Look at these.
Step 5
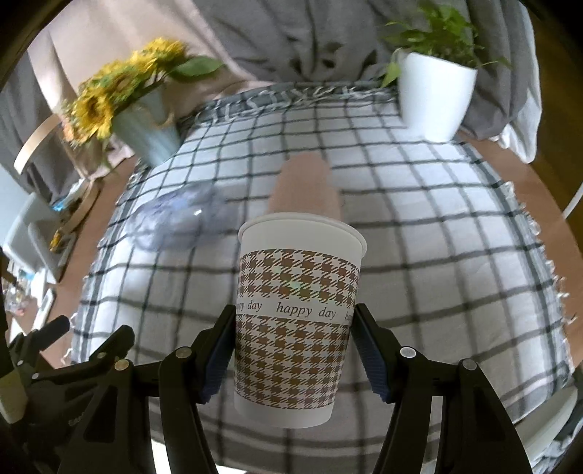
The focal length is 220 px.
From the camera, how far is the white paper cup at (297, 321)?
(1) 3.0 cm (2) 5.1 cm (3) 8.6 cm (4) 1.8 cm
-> 3
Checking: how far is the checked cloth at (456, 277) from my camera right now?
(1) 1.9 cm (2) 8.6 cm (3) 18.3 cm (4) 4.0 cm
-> 3
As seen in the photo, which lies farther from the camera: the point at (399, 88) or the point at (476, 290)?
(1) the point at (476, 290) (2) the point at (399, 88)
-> 2
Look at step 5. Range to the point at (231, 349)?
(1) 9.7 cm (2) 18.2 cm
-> 1
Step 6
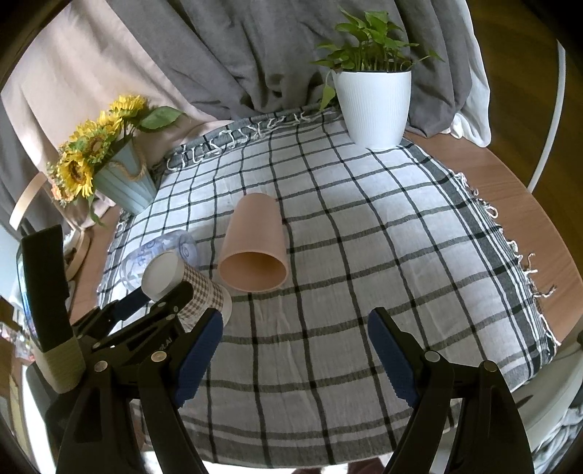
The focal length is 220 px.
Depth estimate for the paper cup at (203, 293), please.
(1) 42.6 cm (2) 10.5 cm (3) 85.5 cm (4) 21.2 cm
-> 4
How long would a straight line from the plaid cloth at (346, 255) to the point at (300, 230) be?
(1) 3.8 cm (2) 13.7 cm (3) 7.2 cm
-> 3
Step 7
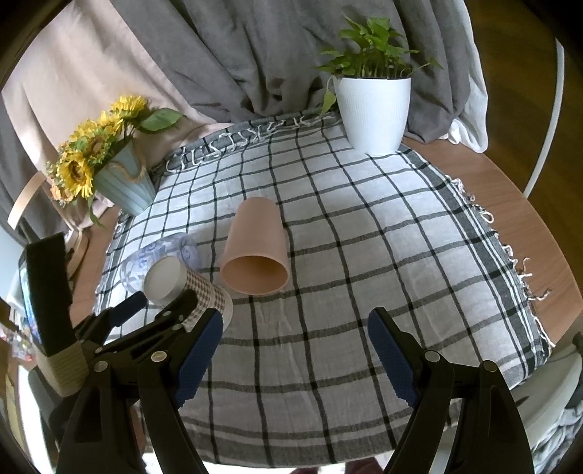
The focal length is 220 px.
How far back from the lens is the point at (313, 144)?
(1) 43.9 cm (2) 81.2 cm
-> 1
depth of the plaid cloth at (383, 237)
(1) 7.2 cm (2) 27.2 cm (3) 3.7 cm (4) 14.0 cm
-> 2
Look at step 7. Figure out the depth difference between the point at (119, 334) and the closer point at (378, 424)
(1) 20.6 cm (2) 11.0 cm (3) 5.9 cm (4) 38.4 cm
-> 2
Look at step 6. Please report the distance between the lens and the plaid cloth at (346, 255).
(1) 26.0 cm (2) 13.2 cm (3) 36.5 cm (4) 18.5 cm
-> 1
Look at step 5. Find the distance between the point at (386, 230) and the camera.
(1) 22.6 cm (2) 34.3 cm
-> 1
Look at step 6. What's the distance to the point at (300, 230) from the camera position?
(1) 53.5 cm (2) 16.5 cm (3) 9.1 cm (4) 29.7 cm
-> 4
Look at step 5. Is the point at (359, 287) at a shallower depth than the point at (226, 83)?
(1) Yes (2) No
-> 1
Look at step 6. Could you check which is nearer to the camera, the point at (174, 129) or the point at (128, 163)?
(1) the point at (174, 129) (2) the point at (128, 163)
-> 2
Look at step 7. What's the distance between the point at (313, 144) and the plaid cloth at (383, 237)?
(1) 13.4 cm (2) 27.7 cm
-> 2
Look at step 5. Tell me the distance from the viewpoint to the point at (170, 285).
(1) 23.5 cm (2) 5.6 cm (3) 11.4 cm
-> 1
